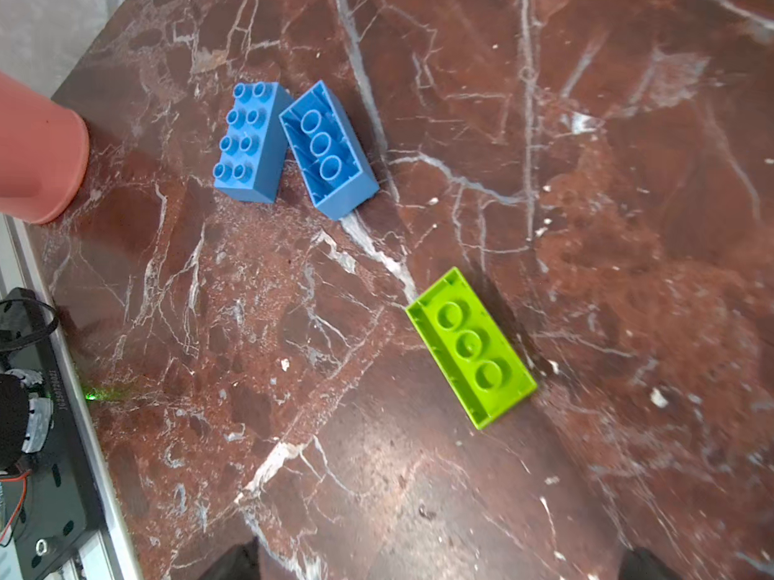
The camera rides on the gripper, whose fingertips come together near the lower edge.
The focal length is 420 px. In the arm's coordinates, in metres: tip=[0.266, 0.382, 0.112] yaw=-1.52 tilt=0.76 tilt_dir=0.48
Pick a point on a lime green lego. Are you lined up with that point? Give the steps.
Lime green lego: pixel (478, 363)
Going straight down, the gripper lands at: (510, 492)
Error right in the picture ≈ -0.010 m
Error up in the picture ≈ 0.053 m
Picture right, in the arm's axes = (cos(yaw), sin(yaw)) = (cos(-1.52), sin(-1.52)) = (0.051, -0.999)
Picture up, in the arm's axes = (-sin(yaw), cos(yaw)) = (0.999, 0.051)
Move = error right × picture right + error up × picture up = -0.010 × (0.051, -0.999) + 0.053 × (0.999, 0.051) = (0.052, 0.013) m
Target = tip + move = (0.266, 0.382) + (0.052, 0.013) = (0.318, 0.395) m
Length of the move = √(0.052² + 0.013²) = 0.054 m
Lined up (within 0.02 m)? 0.054 ≥ 0.02, so no
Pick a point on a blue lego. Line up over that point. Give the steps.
Blue lego: pixel (330, 156)
Going straight down, the gripper lands at: (510, 492)
Error right in the picture ≈ -0.085 m
Error up in the picture ≈ 0.159 m
Picture right, in the arm's axes = (cos(yaw), sin(yaw)) = (cos(-1.52), sin(-1.52)) = (0.051, -0.999)
Picture up, in the arm's axes = (-sin(yaw), cos(yaw)) = (0.999, 0.051)
Move = error right × picture right + error up × picture up = -0.085 × (0.051, -0.999) + 0.159 × (0.999, 0.051) = (0.155, 0.093) m
Target = tip + move = (0.266, 0.382) + (0.155, 0.093) = (0.421, 0.475) m
Length of the move = √(0.155² + 0.093²) = 0.181 m
Lined up before the move (within 0.02 m)? 0.181 ≥ 0.02, so no
